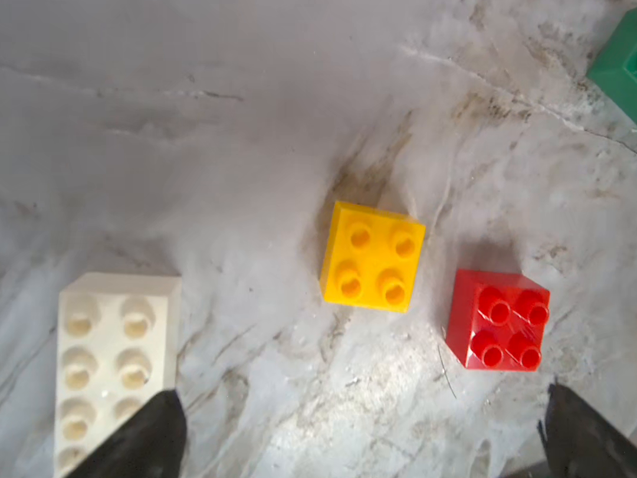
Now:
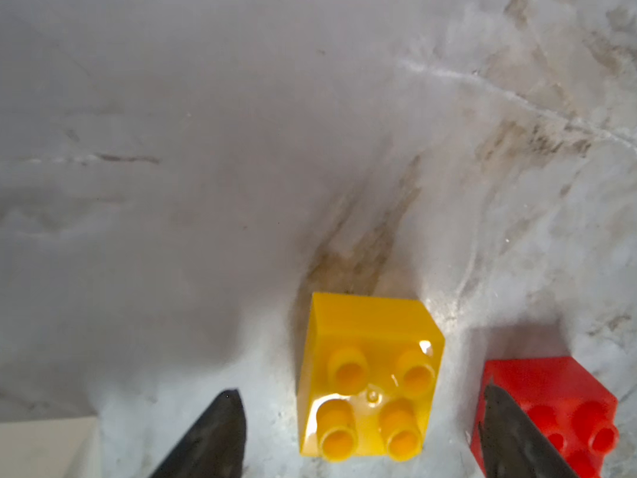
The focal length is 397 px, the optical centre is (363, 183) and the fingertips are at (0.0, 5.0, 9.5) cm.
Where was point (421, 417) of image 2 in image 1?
[408, 284]
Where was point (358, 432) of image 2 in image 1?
[364, 285]
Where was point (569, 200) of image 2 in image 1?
[516, 153]
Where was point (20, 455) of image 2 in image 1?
[134, 290]
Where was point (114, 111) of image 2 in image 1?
[218, 65]
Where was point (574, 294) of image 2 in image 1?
[523, 225]
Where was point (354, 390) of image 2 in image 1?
[363, 251]
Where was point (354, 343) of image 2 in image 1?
[363, 220]
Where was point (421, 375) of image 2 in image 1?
[409, 246]
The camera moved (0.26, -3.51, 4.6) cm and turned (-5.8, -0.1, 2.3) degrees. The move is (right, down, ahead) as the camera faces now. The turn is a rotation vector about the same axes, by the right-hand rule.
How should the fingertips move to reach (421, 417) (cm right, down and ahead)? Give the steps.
Same point in image 1: (408, 284)
Lens distortion: small
With the camera's turn undone = (408, 284) rotated by (5.8, 0.1, -2.3) degrees = (411, 240)
Parallax in y = 240 − 417 = -177 px
Pixels from centre = 240 − 183 = 57 px
Depth = (focal length × move down − pixels from centre × move ahead) ÷ parallax = (397 × (-3.51) − 57 × 4.6) ÷ (-177) = (-1393.47 − 262.2) ÷ (-177) = -1655.67 ÷ (-177) = 9.4 cm
Right of the camera ≈ 1.4 cm
Down from the camera ≈ 5.1 cm
Offset = (right, down, depth) − fingertips = (1.4, 5.1, 9.4) − (0.0, 5.0, 9.5) = (1.4, 0.1, -0.1) cm
Between the fingers? yes
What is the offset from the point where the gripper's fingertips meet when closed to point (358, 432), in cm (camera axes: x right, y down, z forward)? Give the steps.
Same point in image 1: (364, 285)
Lens distortion: small
With the camera's turn undone = (364, 285) rotated by (5.8, 0.1, -2.3) degrees = (368, 243)
Parallax in y = 243 − 432 = -189 px
Pixels from centre = 243 − 183 = 60 px
Depth = (focal length × move down − pixels from centre × move ahead) ÷ parallax = (397 × (-3.51) − 60 × 4.6) ÷ (-189) = (-1393.47 − 276) ÷ (-189) = -1669.47 ÷ (-189) = 8.8 cm
Right of the camera ≈ -0.1 cm
Down from the camera ≈ 5.2 cm
Offset = (right, down, depth) − fingertips = (-0.1, 5.2, 8.8) − (0.0, 5.0, 9.5) = (-0.1, 0.2, -0.7) cm
Between the fingers? yes
